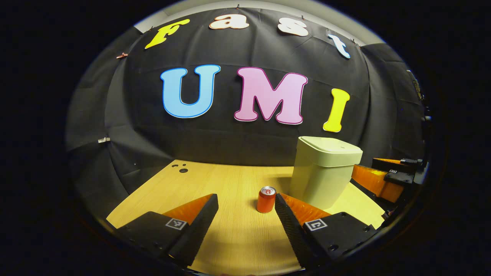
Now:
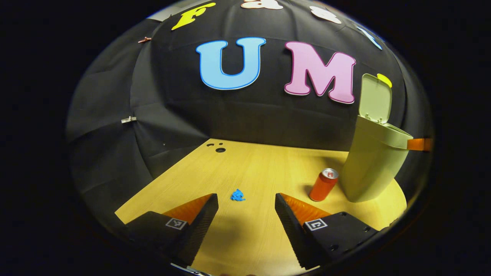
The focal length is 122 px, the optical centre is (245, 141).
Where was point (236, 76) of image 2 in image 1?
[193, 105]
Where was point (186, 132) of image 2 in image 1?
[153, 153]
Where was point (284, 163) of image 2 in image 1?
[236, 181]
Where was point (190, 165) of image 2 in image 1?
[157, 184]
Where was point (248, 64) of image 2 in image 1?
[203, 93]
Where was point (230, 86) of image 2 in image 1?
[188, 115]
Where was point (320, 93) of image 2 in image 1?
[267, 118]
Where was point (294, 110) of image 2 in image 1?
[243, 134]
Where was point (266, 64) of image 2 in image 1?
[219, 92]
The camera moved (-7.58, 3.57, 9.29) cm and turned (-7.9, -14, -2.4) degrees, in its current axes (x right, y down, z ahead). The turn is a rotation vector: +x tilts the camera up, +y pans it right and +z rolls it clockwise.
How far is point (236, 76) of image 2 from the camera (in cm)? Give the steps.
In image 1: (193, 105)
Lens distortion: too large to triangulate
Depth ≈ 48.5 cm
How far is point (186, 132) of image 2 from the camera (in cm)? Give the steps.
In image 1: (153, 153)
Lens distortion: too large to triangulate
Depth ≈ 69.0 cm
